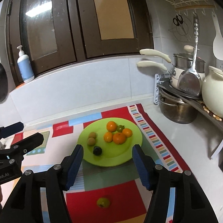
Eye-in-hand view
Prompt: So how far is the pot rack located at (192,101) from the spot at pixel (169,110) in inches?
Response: 4.7 inches.

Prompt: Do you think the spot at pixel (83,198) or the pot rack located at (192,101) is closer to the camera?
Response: The spot at pixel (83,198).

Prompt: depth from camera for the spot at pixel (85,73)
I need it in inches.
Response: 15.9 inches.

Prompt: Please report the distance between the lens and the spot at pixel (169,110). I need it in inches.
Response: 15.5 inches.

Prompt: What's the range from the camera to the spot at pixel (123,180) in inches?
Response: 9.0 inches.

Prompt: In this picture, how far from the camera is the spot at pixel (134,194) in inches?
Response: 7.6 inches.

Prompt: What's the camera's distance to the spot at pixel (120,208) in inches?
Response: 6.5 inches.

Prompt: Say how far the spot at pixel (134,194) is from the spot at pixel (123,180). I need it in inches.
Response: 1.9 inches.

